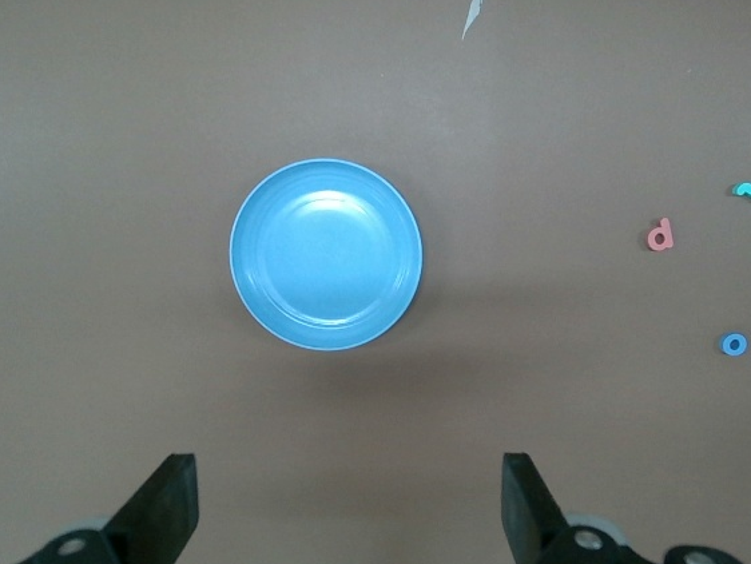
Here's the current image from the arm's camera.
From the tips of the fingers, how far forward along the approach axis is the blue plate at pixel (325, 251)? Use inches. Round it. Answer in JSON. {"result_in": 15}
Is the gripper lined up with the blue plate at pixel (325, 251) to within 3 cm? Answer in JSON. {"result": false}
